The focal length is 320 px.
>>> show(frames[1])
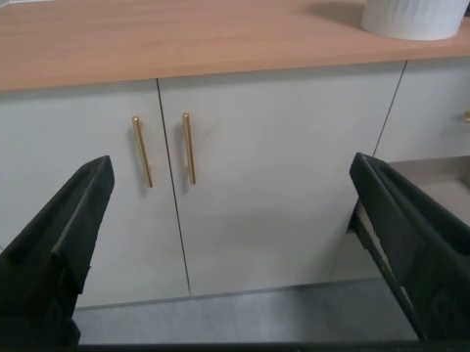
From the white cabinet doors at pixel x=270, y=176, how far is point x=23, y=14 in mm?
749 mm

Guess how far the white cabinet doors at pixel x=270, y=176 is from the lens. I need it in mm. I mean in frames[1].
668 mm

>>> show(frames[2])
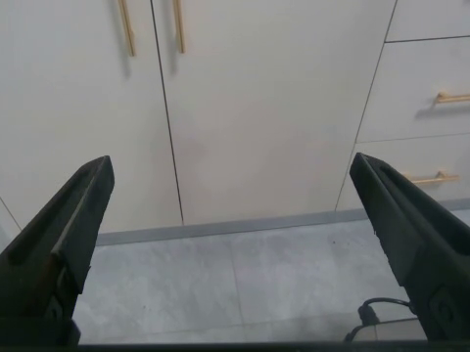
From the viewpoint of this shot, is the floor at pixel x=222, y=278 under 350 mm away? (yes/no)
no

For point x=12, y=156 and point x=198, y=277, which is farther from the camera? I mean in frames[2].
point x=198, y=277

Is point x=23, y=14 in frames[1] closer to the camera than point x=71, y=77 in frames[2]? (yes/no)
no

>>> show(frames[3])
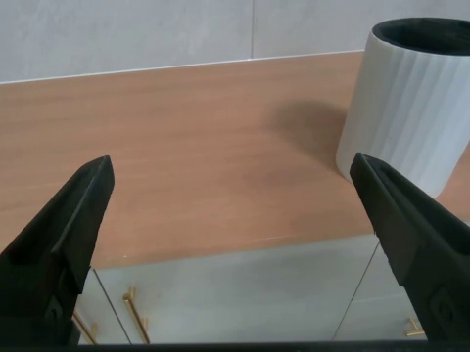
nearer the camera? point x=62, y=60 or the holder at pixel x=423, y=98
the holder at pixel x=423, y=98

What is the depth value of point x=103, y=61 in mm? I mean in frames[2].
544 mm

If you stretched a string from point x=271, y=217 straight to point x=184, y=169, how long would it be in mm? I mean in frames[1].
254 mm

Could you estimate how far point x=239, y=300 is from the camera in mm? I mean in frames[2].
809 mm

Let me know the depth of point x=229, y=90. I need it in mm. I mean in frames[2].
625 mm

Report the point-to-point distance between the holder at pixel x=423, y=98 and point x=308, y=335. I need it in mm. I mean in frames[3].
521 mm

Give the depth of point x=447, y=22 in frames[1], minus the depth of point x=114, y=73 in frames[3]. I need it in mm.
-274 mm

